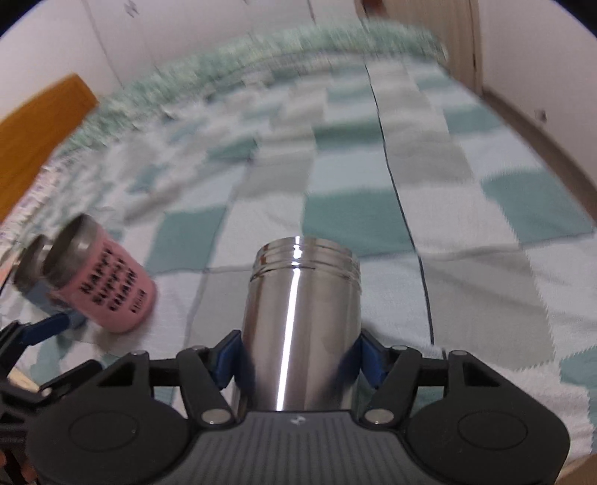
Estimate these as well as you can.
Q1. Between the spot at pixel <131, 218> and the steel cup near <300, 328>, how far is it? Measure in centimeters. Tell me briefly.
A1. roughly 39 centimeters

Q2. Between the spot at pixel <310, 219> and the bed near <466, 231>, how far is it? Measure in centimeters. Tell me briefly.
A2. roughly 14 centimeters

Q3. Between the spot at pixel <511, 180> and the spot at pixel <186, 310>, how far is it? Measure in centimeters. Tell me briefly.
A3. roughly 35 centimeters

